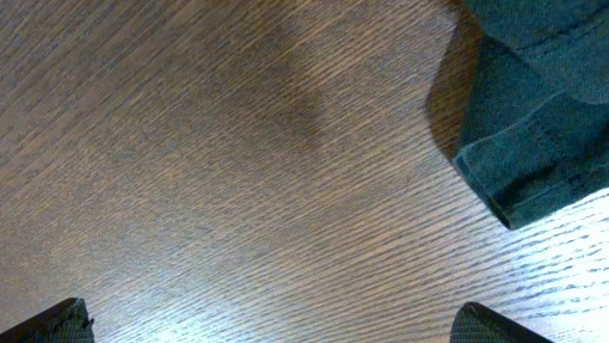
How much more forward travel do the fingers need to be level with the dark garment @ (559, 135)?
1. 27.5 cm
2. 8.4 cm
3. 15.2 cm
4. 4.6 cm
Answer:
4
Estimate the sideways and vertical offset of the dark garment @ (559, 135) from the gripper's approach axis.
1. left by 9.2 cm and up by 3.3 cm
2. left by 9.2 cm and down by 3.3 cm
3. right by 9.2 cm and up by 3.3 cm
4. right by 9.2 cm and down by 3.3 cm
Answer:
3
